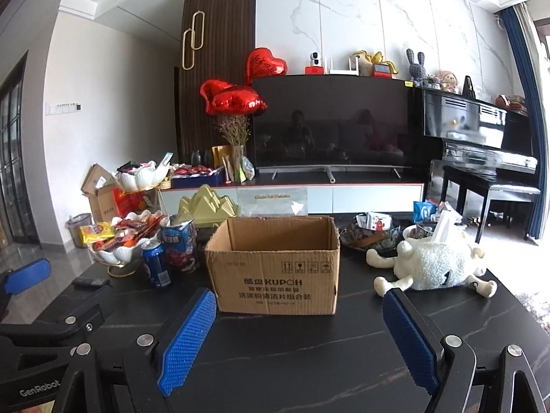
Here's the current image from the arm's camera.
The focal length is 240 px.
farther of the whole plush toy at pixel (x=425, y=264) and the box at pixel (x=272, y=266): whole plush toy
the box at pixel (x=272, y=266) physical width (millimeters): 231
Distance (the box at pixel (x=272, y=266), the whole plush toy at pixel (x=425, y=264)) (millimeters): 325
